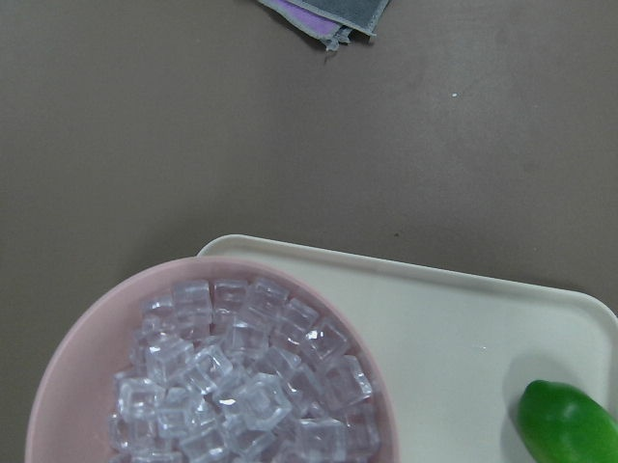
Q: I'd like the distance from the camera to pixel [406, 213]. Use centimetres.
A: 34.5 centimetres or so.
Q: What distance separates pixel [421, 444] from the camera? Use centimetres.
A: Pixel [421, 444] sits about 31.0 centimetres away.
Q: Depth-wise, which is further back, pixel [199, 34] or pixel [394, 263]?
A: The farther one is pixel [199, 34].
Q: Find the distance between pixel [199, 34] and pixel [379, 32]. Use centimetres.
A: 15.8 centimetres
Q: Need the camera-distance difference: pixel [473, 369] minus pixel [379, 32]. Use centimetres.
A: Around -6.3 centimetres, I think.
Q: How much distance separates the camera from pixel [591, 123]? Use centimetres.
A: Roughly 34.2 centimetres from the viewpoint.
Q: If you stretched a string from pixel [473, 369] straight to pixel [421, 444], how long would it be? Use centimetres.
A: Around 6.3 centimetres, point to point.
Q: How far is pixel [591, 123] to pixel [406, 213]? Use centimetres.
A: Roughly 15.8 centimetres in a straight line.
